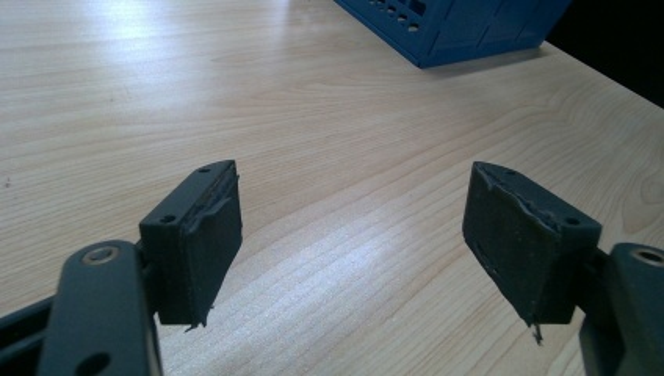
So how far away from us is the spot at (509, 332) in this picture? 6.9 inches.
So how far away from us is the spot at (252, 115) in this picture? 9.5 inches.
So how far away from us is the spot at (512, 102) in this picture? 13.4 inches.
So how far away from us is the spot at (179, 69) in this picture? 10.2 inches.
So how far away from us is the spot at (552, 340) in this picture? 7.0 inches.
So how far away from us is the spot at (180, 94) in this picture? 9.4 inches.
